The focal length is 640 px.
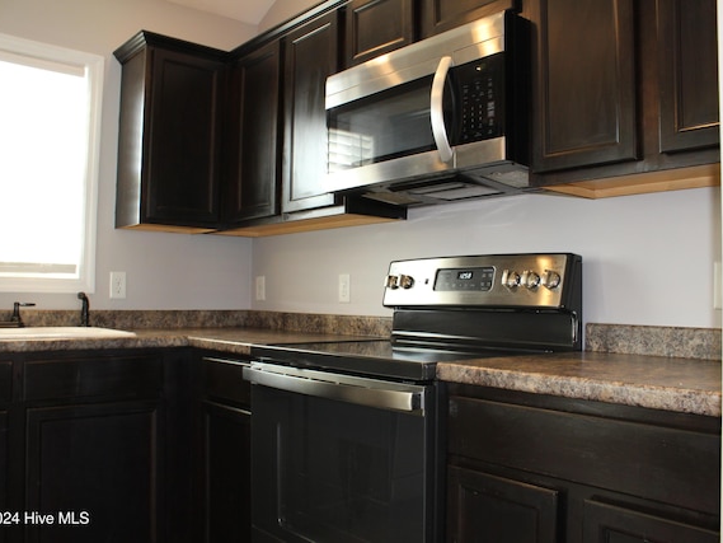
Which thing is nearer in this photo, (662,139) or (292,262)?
(662,139)

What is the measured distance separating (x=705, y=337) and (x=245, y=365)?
1.36 meters

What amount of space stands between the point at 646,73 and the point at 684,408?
2.57ft

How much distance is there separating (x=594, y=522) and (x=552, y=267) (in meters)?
0.78

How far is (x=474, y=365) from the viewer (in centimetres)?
139

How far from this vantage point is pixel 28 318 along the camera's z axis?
2673mm

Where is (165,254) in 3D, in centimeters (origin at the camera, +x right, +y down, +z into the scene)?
(-93, -8, 307)

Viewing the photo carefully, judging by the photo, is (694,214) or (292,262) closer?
(694,214)

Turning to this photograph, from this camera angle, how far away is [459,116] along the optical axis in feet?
5.67

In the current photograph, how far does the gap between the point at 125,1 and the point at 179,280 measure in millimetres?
1302

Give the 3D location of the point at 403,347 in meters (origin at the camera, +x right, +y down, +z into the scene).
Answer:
(0.13, 0.24, 2.01)

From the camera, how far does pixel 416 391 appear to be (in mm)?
1425

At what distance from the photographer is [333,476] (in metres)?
1.67

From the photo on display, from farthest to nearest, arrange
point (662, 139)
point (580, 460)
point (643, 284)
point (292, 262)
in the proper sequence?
1. point (292, 262)
2. point (643, 284)
3. point (662, 139)
4. point (580, 460)

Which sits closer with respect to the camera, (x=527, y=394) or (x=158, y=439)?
(x=527, y=394)

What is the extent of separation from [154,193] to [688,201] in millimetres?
2041

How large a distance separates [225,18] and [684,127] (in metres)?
2.54

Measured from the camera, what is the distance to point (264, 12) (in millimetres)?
3269

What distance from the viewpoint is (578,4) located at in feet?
5.10

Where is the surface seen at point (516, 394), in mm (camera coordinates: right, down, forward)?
(316, 251, 1299)

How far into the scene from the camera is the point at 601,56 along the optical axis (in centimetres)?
150

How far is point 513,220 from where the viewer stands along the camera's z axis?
6.72ft

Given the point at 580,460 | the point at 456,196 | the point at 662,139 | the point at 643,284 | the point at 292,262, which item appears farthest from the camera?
the point at 292,262
